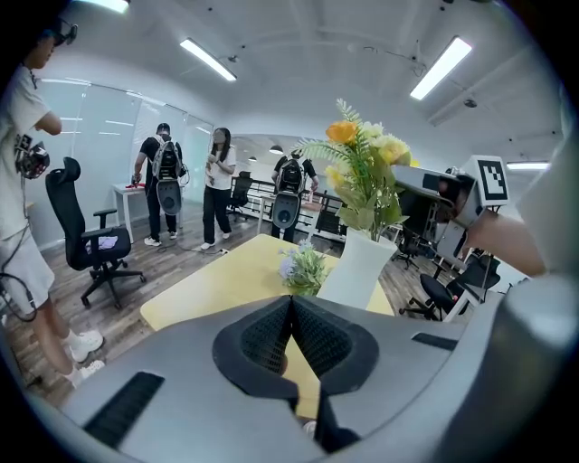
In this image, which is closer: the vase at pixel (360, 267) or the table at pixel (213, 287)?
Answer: vase
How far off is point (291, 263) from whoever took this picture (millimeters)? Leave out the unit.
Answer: 406
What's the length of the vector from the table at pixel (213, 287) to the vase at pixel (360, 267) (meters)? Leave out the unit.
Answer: 0.379
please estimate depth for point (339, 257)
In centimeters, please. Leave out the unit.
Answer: 257.0
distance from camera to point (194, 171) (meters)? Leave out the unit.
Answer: 3.226
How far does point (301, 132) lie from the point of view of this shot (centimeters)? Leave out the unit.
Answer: 294.3
